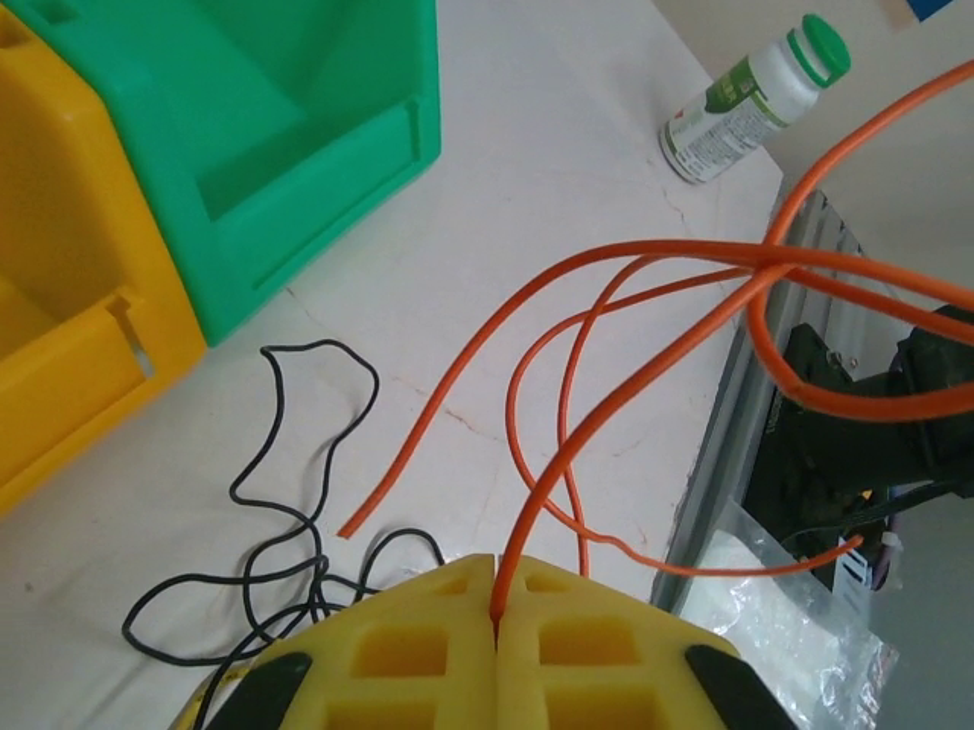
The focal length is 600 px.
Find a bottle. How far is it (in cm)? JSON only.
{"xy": [776, 82], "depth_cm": 34.1}
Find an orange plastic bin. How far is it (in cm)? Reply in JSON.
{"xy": [99, 330], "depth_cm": 12.5}
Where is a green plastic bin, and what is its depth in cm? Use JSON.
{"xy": [271, 120], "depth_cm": 22.1}
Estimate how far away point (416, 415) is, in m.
0.218
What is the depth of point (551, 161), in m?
0.323
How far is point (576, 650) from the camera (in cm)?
7.1
